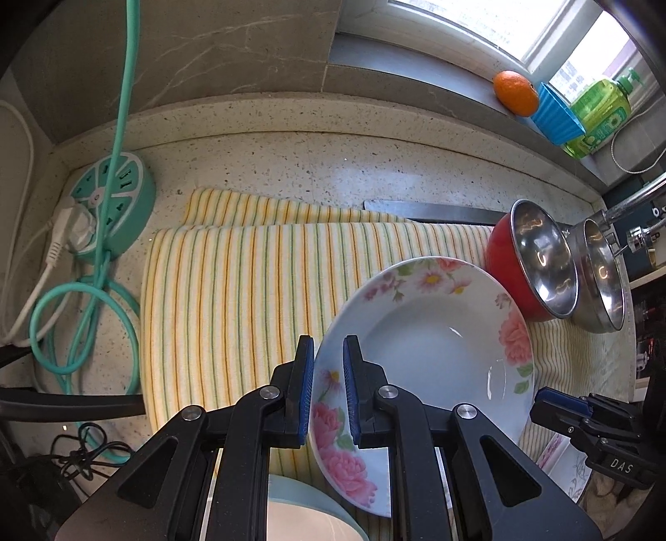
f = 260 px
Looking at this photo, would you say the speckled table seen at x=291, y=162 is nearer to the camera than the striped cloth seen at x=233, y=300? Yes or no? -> No.
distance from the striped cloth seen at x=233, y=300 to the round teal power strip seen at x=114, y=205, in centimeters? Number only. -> 15.0
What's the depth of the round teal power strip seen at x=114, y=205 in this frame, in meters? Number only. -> 0.161
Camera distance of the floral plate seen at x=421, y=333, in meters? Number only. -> 0.164
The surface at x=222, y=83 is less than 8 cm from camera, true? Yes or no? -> No.
